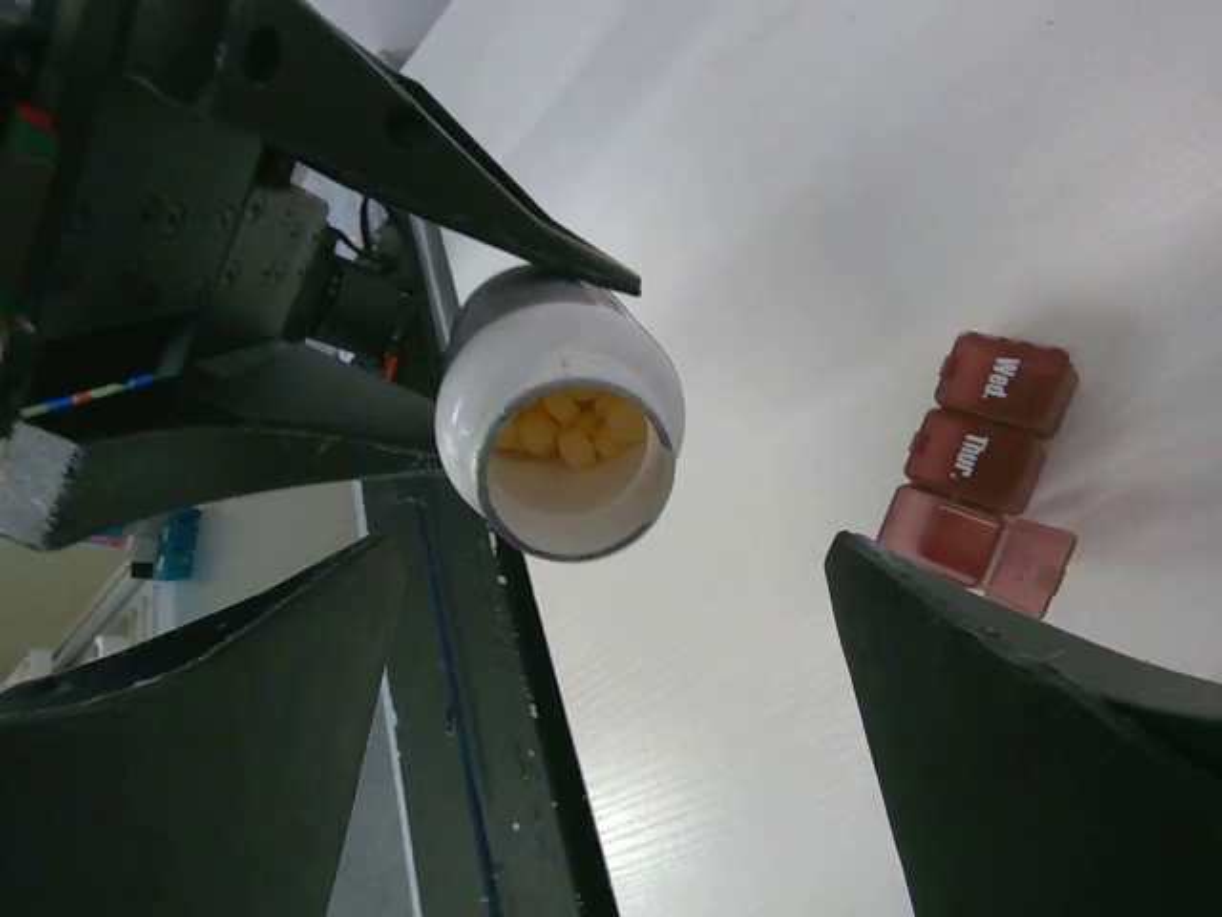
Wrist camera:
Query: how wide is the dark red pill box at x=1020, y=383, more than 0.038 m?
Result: no
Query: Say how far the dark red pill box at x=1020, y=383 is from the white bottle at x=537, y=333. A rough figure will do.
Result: about 0.19 m
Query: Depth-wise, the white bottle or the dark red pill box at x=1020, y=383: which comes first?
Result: the white bottle
